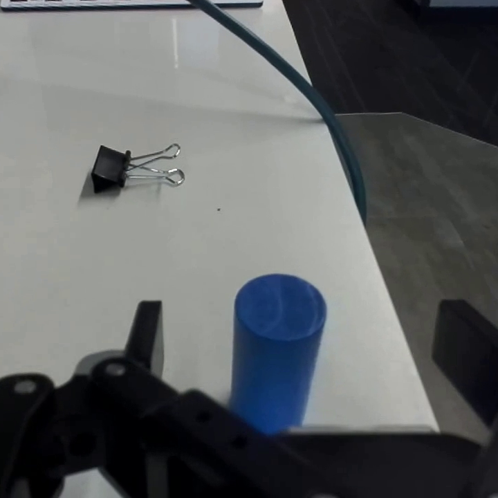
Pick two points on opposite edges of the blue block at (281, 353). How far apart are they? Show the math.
Real span: about 2.7 cm
Opposite edges: (233, 351), (317, 356)
Span in pixels = sqrt((317 - 233)^2 + (356 - 351)^2) = 84 px
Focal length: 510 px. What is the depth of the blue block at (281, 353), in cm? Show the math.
Depth = focal length * real span / span in pixels = 510 * 2.7 / 84 = 16.4 cm
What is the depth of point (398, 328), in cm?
23.4
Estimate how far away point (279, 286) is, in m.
0.167
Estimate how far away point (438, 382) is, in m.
1.262
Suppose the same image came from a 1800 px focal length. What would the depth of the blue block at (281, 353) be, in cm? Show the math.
Depth = focal length * real span / span in pixels = 1800 * 2.7 / 84 = 57.9 cm
